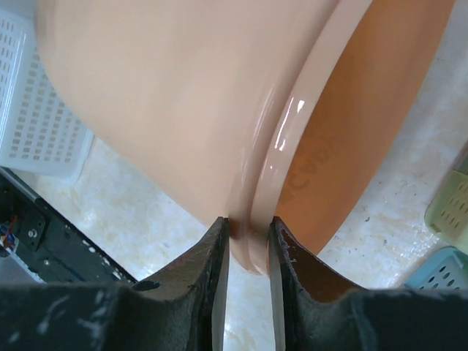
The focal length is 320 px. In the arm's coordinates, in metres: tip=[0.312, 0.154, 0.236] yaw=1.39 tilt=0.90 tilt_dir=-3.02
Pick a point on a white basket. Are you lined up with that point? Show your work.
White basket: at (12, 121)
Spot straight below the gripper: (250, 221)
Gap right in the image: about -0.382 m
Gap up in the image: about 0.084 m
Image right, in the arm's axes = (cos(yaw), sin(yaw)) = (cos(1.39), sin(1.39)) = (0.180, 0.984)
Image up, in the arm's axes = (-sin(yaw), cos(yaw)) = (-0.984, 0.180)
Move = gap right * image right + gap up * image up = -0.382 * (0.180, 0.984) + 0.084 * (-0.984, 0.180) = (-0.151, -0.361) m
Goal = tip + move = (0.312, 0.154) + (-0.151, -0.361) = (0.161, -0.207) m
Length of the move = sqrt((-0.151)^2 + (-0.361)^2) = 0.391 m
Lined up (within 0.02 m)? 0.391 >= 0.02, so no
